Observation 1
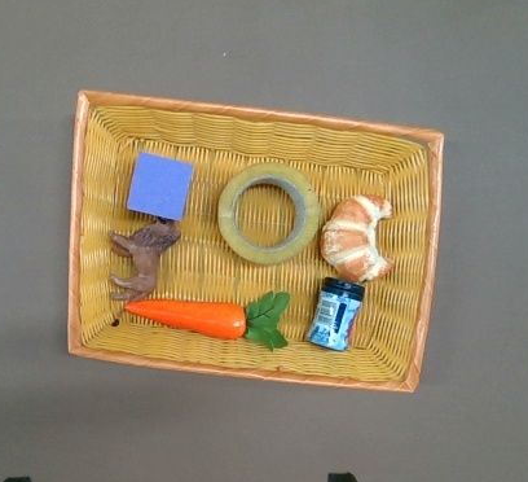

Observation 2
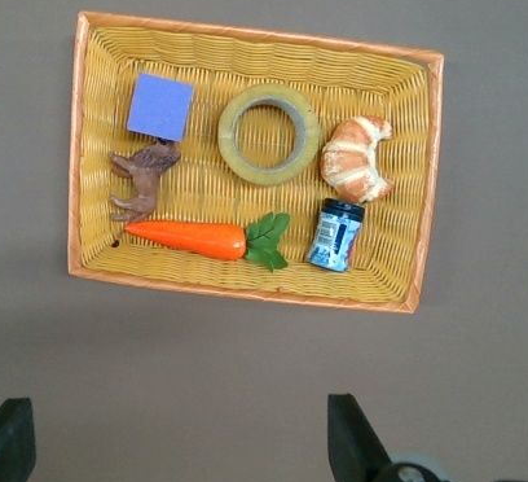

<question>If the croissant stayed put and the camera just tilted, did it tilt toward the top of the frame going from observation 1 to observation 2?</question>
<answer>no</answer>
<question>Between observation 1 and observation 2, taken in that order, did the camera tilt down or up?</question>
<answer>down</answer>
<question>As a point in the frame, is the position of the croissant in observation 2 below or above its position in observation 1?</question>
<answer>above</answer>
